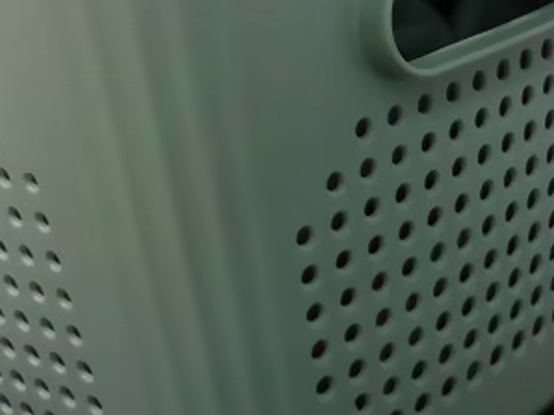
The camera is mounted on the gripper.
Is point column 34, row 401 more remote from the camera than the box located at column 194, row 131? yep
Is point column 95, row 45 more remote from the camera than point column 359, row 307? nope
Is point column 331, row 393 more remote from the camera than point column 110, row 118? yep
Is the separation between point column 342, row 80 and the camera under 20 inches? yep
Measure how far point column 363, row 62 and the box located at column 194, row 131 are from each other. ~1.7 inches
